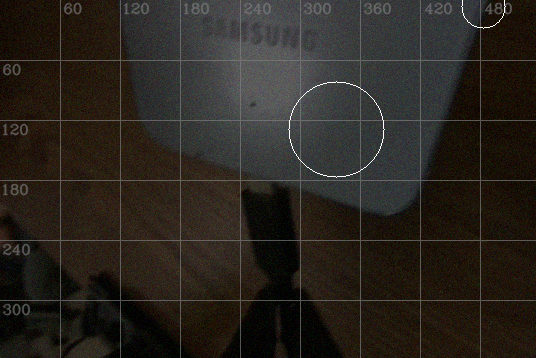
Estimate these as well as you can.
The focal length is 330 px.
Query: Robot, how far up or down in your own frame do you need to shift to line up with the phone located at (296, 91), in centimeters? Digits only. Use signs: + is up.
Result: 6.1
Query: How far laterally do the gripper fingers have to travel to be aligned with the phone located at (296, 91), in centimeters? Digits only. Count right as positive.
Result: 0.3
